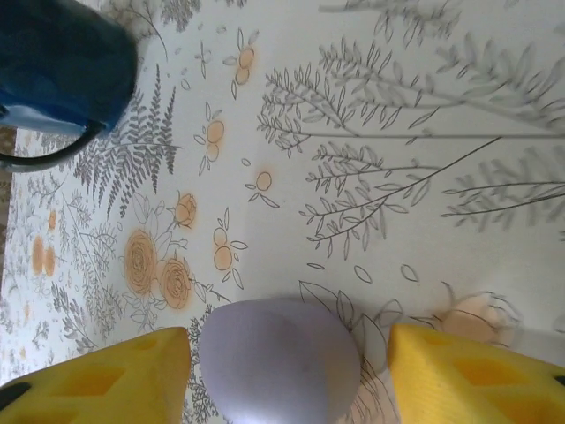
From the viewpoint of this photo, the closed lilac egg-shaped case near column 281, row 358 is 10.0 centimetres away.
Relative to the camera, pixel column 287, row 193 sits at a depth of 13.7 centimetres.
Seen from the camera, pixel column 373, row 380 lies at a depth of 11.0 centimetres.
Between pixel column 361, row 356 and pixel column 174, row 56, the lens is nearest to pixel column 361, row 356.
The estimated depth of pixel column 5, row 291 from the camera is 43.4 centimetres.
